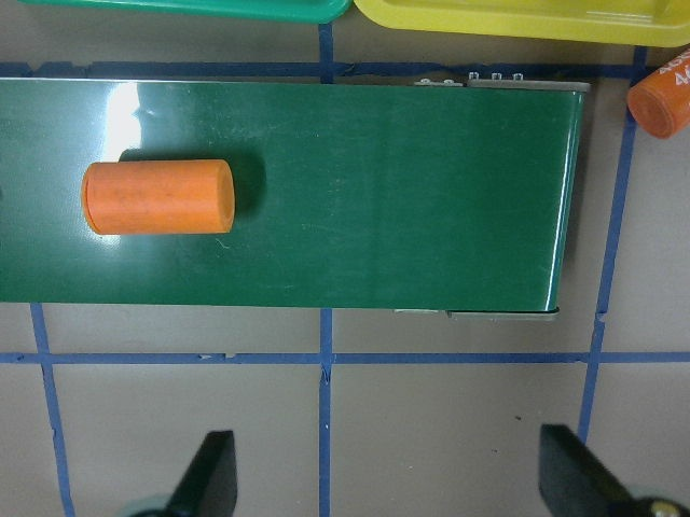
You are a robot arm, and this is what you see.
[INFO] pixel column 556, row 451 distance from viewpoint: 13cm
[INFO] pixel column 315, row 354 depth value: 44cm
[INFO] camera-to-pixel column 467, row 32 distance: 35cm
